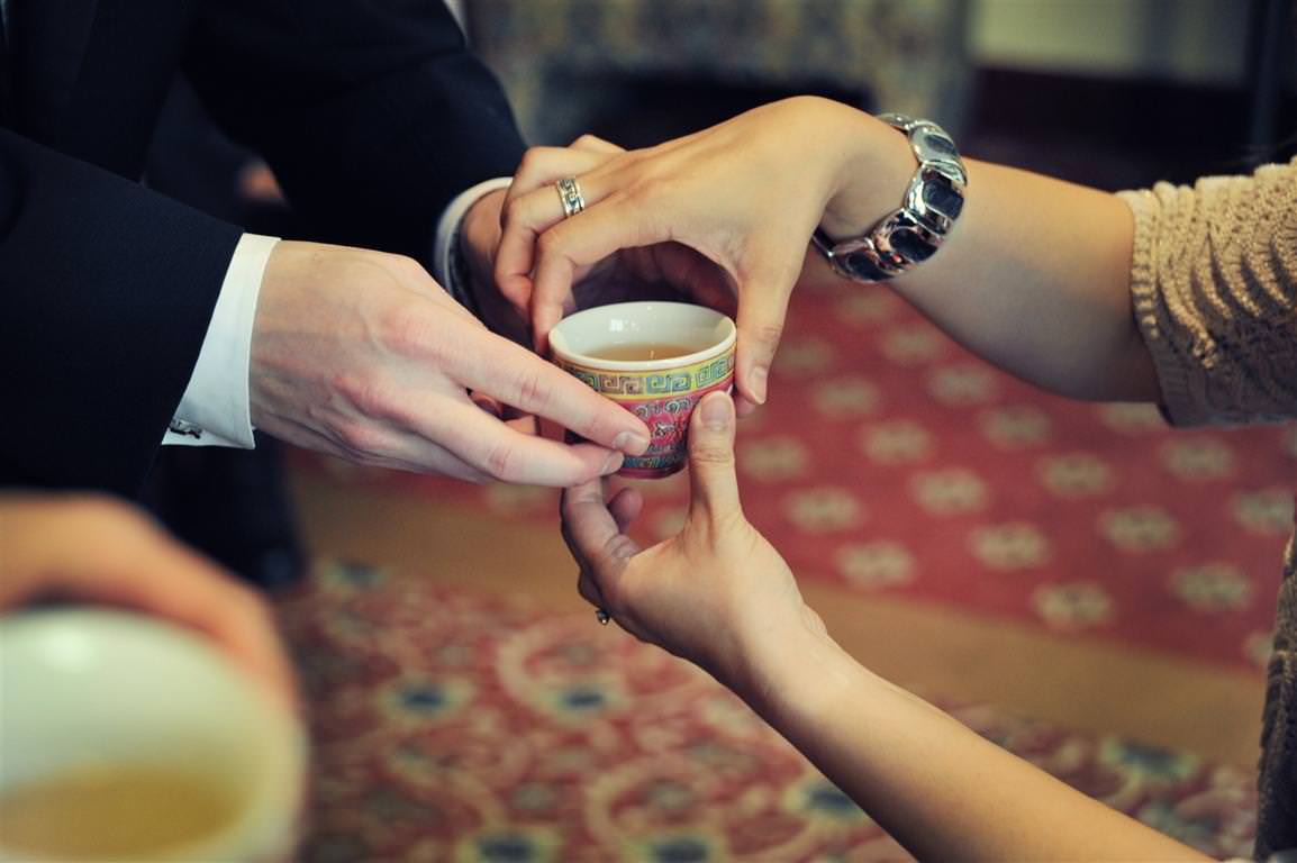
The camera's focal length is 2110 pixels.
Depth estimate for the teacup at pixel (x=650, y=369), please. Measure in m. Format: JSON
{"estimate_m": 0.704}

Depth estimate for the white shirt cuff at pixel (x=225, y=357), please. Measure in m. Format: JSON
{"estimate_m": 0.705}

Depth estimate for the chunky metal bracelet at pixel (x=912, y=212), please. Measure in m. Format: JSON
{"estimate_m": 0.811}

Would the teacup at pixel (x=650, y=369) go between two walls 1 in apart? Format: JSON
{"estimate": false}

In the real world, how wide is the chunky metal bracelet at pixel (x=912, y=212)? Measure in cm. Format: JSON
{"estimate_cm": 6.4}

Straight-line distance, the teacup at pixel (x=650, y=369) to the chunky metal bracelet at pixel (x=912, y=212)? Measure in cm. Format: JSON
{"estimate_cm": 15.9}

